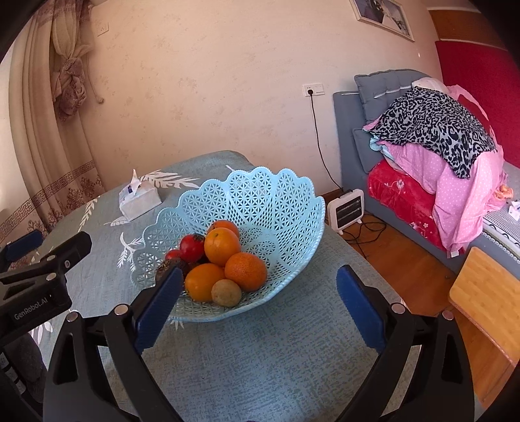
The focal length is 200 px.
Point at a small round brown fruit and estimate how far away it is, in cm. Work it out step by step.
Location: (226, 293)
Edges: (211, 290), (241, 296)
Size in pixels = sqrt((241 - 211)^2 + (296 - 290)^2) = 31 px
Physical size: about 2.4 cm
Depth = focal length * physical size / size in pixels = 200 * 2.4 / 31 = 15.5 cm
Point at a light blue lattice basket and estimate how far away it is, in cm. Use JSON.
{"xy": [277, 211], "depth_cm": 25.2}
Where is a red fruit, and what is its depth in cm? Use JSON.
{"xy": [192, 243], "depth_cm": 19.3}
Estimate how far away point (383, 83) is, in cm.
103.1
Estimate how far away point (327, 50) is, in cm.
106.4
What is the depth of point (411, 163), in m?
0.882
